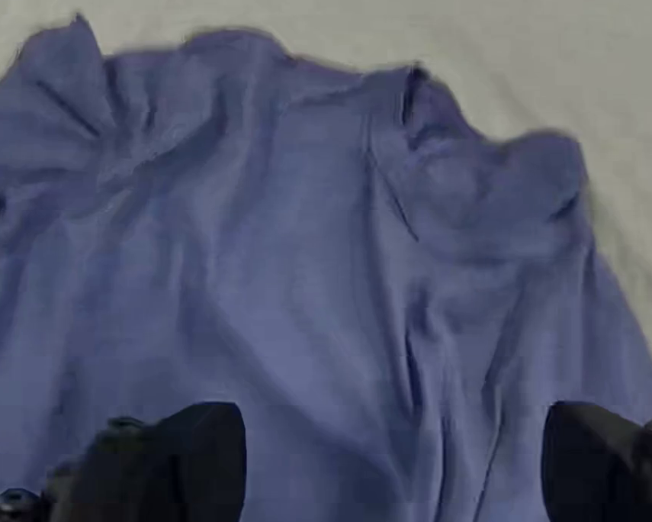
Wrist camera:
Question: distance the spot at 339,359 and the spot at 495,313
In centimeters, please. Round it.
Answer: 7

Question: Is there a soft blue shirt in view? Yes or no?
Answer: Yes

